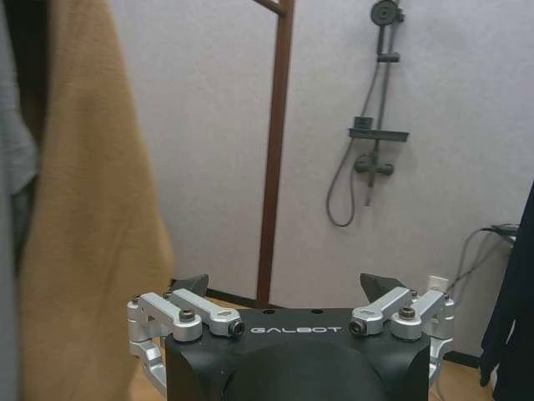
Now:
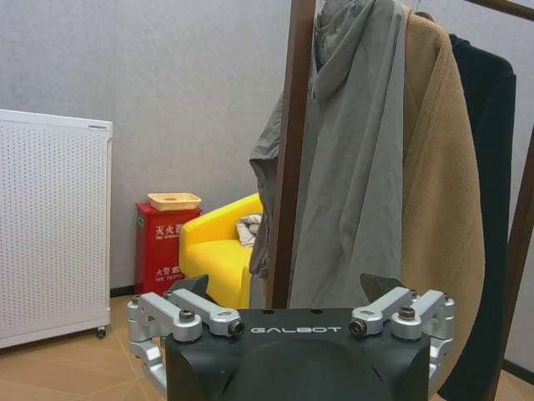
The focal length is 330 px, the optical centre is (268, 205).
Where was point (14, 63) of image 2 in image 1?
out of view
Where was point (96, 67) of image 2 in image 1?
out of view
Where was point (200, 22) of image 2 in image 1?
out of view
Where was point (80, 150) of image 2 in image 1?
out of view
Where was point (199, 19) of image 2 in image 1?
out of view
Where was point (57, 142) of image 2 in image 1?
out of view
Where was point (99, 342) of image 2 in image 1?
out of view
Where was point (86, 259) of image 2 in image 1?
out of view
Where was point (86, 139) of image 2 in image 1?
out of view
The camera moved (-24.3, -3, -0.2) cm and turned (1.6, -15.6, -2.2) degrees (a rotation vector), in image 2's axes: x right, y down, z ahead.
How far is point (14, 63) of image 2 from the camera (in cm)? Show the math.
Same point in image 1: out of view, so can't triangulate
Depth by eye: about 146.8 cm
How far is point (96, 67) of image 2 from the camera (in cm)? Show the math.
Same point in image 1: out of view, so can't triangulate
Depth by eye: about 165.5 cm
